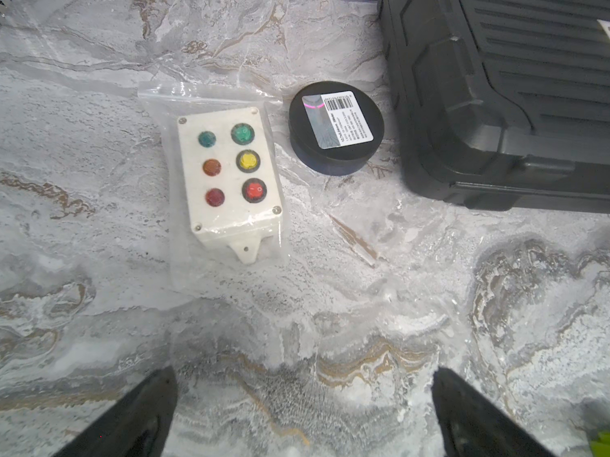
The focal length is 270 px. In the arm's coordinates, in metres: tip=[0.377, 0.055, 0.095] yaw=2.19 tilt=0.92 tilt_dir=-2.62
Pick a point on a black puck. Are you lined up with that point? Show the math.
Black puck: at (336, 141)
Going straight down, the gripper lands at: (286, 378)
Error right in the image ≈ 0.034 m
Error up in the image ≈ 0.163 m
Image right, in the arm's axes = (cos(yaw), sin(yaw)) = (cos(2.19), sin(2.19)) = (-0.580, 0.814)
Image up, in the arm's axes = (-sin(yaw), cos(yaw)) = (-0.814, -0.580)
Move = error right × image right + error up × image up = 0.034 × (-0.580, 0.814) + 0.163 × (-0.814, -0.580) = (-0.152, -0.067) m
New position = tip + move = (0.377, 0.055) + (-0.152, -0.067) = (0.225, -0.012) m
Distance to move = √((-0.152)² + (-0.067)²) = 0.166 m
Lined up (within 0.02 m)? 0.166 ≥ 0.02, so no
